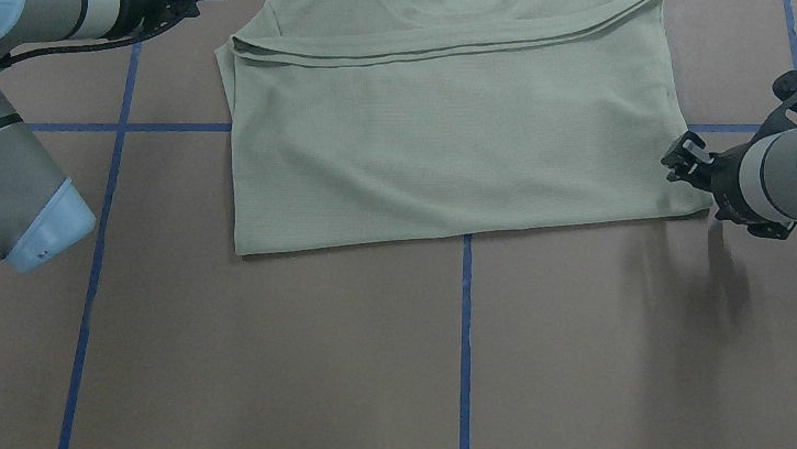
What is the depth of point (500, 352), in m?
0.806
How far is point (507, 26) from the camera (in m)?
0.940
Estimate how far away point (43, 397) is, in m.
0.787
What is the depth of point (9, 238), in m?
0.600
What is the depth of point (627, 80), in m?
0.903
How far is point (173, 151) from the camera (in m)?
0.886
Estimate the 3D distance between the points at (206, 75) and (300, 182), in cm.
19.4
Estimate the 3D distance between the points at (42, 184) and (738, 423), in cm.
67.7
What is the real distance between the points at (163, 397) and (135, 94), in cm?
36.0
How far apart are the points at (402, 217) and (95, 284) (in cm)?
33.7
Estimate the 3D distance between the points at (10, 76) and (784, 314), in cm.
93.2
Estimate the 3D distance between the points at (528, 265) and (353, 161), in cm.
22.7
